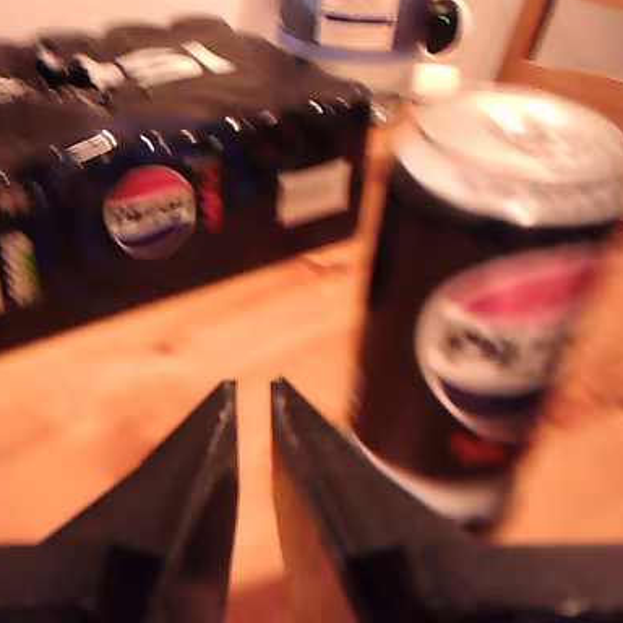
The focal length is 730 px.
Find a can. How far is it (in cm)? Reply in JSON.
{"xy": [506, 201], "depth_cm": 17.7}
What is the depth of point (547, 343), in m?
0.196
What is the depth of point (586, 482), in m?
0.384
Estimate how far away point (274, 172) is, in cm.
50.6
